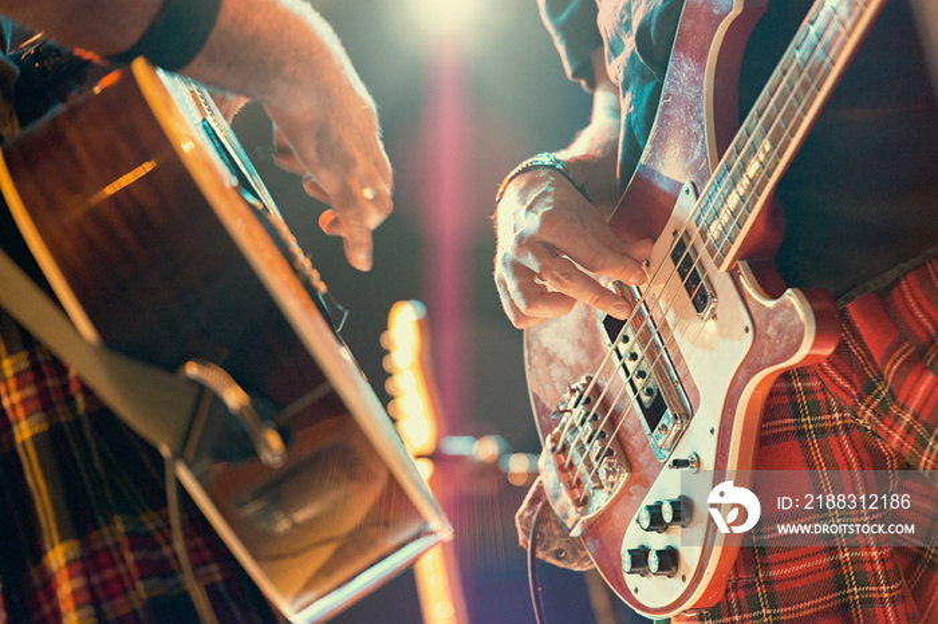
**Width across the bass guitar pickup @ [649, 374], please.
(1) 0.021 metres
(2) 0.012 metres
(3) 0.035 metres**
3

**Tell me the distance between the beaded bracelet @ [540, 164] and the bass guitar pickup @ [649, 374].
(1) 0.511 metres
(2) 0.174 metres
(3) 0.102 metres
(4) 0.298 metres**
2

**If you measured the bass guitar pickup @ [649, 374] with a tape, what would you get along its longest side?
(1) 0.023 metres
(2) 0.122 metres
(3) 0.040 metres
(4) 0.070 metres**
2

